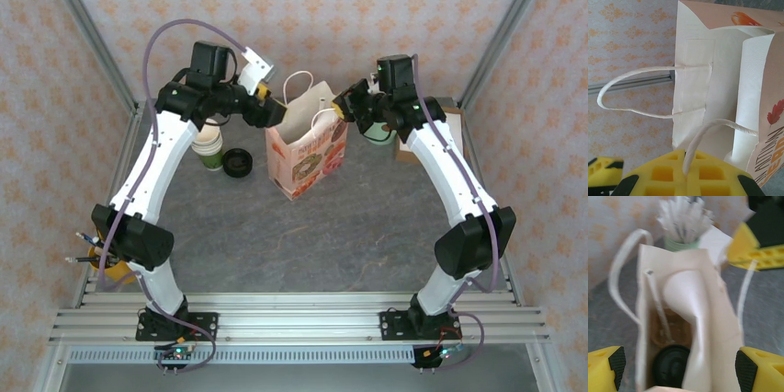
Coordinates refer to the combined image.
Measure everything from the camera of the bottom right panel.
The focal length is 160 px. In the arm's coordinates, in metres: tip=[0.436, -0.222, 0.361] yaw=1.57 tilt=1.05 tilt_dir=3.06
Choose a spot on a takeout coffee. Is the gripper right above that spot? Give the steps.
Takeout coffee: at (670, 368)
Spot straight below the gripper: (666, 385)
Error right in the image: about 0.007 m
Error up in the image: about 0.028 m
Image right, in the arm's axes = (cos(yaw), sin(yaw)) = (cos(1.57), sin(1.57)) = (0.001, 1.000)
Image up, in the arm's axes = (-sin(yaw), cos(yaw)) = (-1.000, 0.001)
Move = error right * image right + error up * image up = 0.007 * (0.001, 1.000) + 0.028 * (-1.000, 0.001) = (-0.028, 0.007) m
New position = tip + move = (0.436, -0.222) + (-0.028, 0.007) = (0.408, -0.215) m
Distance to move = sqrt((-0.028)^2 + 0.007^2) = 0.029 m
Lined up (within 0.02 m)? 0.029 >= 0.02, so no
